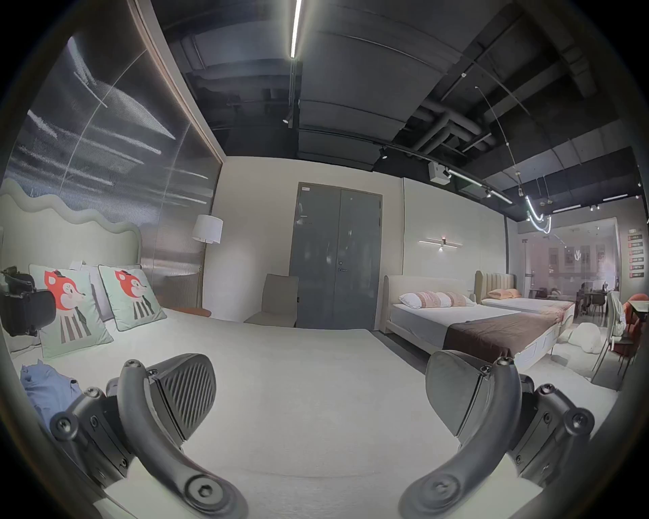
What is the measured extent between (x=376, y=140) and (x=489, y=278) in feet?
12.751

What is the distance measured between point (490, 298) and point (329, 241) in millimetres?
3786

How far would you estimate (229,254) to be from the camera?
107.16 inches

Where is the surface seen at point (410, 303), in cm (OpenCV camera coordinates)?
(124.3, 61.9, 257.8)

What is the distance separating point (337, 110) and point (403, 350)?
3.089 meters

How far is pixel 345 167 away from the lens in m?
3.125

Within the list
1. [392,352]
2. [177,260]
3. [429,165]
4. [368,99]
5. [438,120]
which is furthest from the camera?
[429,165]

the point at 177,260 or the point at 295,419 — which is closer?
the point at 295,419

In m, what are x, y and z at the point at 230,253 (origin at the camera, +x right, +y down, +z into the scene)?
(-1.451, -0.113, 2.725)

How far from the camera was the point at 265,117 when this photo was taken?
295.3 centimetres

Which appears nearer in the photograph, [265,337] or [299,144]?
[265,337]

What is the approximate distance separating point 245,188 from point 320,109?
1720 mm

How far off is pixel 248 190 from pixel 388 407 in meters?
3.219

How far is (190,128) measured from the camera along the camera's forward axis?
1615 millimetres

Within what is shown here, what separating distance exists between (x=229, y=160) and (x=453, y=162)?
4698mm

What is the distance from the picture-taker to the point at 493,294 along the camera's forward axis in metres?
3.159

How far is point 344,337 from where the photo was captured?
1181 mm

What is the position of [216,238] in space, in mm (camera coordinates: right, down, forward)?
(-1317, -270, 2092)

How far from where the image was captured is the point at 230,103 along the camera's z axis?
2.435m

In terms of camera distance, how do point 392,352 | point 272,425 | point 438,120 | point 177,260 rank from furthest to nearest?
1. point 438,120
2. point 177,260
3. point 392,352
4. point 272,425

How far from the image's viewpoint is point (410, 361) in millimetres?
1863

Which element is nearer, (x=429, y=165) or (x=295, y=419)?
(x=295, y=419)

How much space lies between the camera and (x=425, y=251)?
3.231 meters
